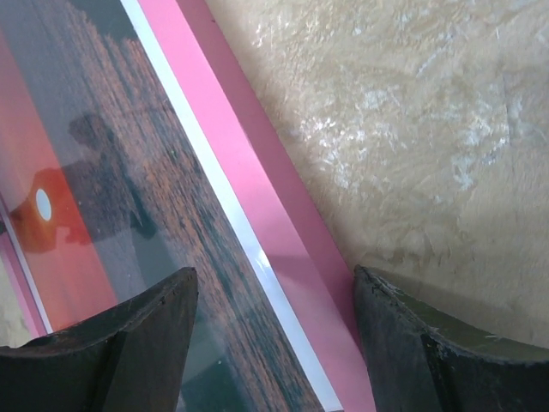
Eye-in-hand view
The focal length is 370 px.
(1) Which is farther from the spot the photo was taken from, the rail located at (250, 172) or the surface at (543, 230)? Use a full sentence.
Solution: Between the surface at (543, 230) and the rail located at (250, 172), the one that lies farther from the camera is the rail located at (250, 172).
(2) which is nearer, the surface at (269, 195) or the surface at (98, 251)
Use a full sentence.
Solution: Weighing the surface at (269, 195) against the surface at (98, 251) for camera distance, the nearer is the surface at (269, 195).
(3) Distance of the surface at (480, 336) relative to the rail located at (250, 172) in inches? Use a full sentence.
Solution: As the crow flies, the rail located at (250, 172) to the surface at (480, 336) is 3.9 in.
(4) I want to know how far the surface at (543, 230) is from the surface at (484, 142). Use inches. Use a full sentence.
Solution: A straight line from the surface at (543, 230) to the surface at (484, 142) would be 1.3 in long.
(5) So how far is the surface at (98, 251) from the surface at (269, 195) in inches? Use a full sentence.
Solution: The surface at (98, 251) and the surface at (269, 195) sit about 6.7 in from each other.
(6) Please report the distance between the lens and the surface at (480, 336). Use inches. Use a full sentence.
Solution: The z-distance from the camera to the surface at (480, 336) is 3.0 in.
(7) Which is the more faraway one, the surface at (484, 142) or the surface at (5, 147)? Use a full sentence.
Solution: Comparing the surface at (5, 147) and the surface at (484, 142), the more distant object is the surface at (5, 147).
(8) Compute the depth of the surface at (393, 332) in camera coordinates. Use inches. Use a full sentence.
Solution: The camera's distance to the surface at (393, 332) comes out to 3.7 in.
